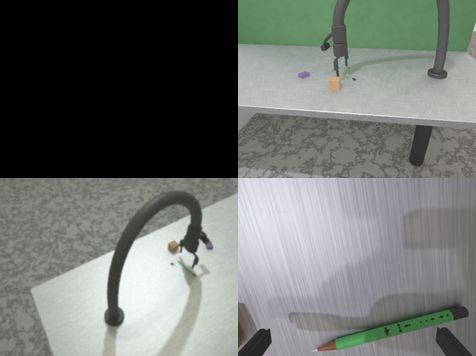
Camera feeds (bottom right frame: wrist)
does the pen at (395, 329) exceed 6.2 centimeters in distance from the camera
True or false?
true
